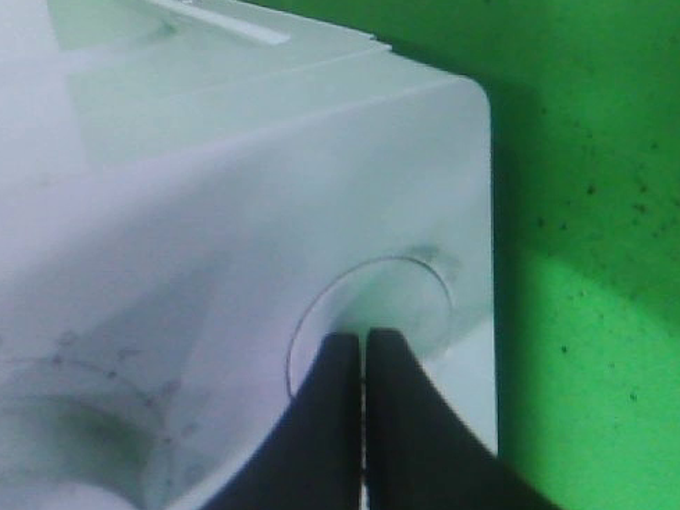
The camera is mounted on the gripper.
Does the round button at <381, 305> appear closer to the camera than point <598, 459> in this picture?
yes

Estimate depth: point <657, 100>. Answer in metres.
0.111 m

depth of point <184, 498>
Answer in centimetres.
11.4 cm

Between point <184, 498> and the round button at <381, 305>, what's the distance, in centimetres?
4.4 cm

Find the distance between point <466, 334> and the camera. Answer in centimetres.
13.2 cm

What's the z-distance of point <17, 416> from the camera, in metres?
0.097 m

